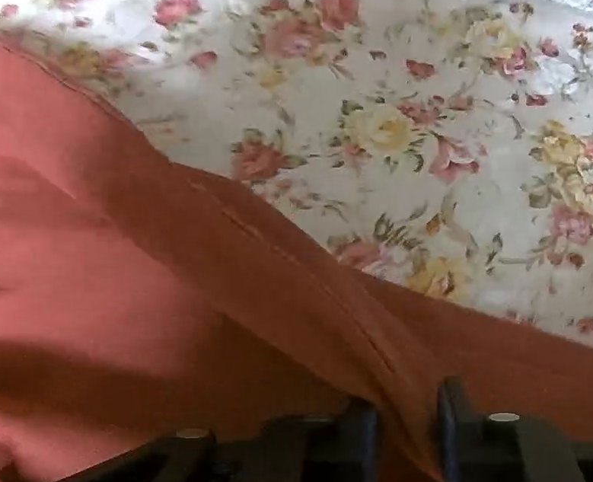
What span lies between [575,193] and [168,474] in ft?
0.704

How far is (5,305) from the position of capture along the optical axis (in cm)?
18.0

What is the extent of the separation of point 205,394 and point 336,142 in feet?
0.413

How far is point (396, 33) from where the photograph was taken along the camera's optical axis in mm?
272

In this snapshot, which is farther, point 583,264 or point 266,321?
point 583,264

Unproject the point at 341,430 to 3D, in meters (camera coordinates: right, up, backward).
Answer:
(0.007, -0.035, -0.100)

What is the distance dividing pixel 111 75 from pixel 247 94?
0.232ft

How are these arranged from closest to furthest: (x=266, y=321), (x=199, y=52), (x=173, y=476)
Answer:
(x=173, y=476), (x=266, y=321), (x=199, y=52)

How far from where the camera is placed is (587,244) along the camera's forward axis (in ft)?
0.713

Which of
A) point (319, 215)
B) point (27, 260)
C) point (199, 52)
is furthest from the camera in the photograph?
point (199, 52)

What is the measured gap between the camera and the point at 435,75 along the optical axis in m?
0.259

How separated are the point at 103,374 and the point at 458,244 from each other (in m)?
0.141

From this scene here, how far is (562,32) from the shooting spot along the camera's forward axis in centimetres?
27.8

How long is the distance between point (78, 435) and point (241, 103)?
15.7 cm

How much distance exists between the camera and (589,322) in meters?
0.201

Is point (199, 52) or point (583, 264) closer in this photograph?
point (583, 264)

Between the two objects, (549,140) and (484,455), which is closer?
(484,455)

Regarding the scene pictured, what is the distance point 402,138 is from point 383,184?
0.026 metres

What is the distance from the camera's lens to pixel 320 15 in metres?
0.275

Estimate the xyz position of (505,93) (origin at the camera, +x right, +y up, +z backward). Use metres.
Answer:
(0.099, 0.073, -0.254)

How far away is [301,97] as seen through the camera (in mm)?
251

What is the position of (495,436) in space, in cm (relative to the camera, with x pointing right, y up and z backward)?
(3.4, -3.5, -9.1)

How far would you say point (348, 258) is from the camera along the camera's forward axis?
215mm
